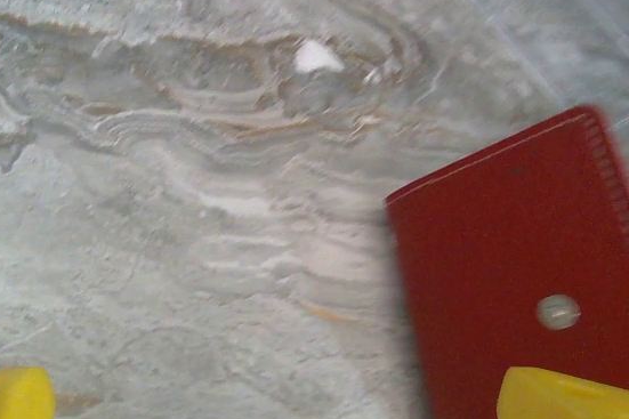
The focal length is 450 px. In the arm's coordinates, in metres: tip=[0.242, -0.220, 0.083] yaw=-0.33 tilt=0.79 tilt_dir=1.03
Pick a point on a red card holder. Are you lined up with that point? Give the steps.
Red card holder: pixel (513, 235)
Spot straight below the gripper: (236, 386)
Error right in the image ≈ 0.075 m
Error up in the image ≈ 0.041 m
Image right, in the arm's axes = (cos(yaw), sin(yaw)) = (cos(-0.33), sin(-0.33)) = (0.946, -0.324)
Image up, in the arm's axes = (-sin(yaw), cos(yaw)) = (0.324, 0.946)
Move = error right × image right + error up × image up = 0.075 × (0.946, -0.324) + 0.041 × (0.324, 0.946) = (0.084, 0.014) m
Goal = tip + move = (0.242, -0.220) + (0.084, 0.014) = (0.326, -0.206) m
Distance to move = √(0.084² + 0.014²) = 0.085 m
Lined up (within 0.02 m)? 0.085 ≥ 0.02, so no
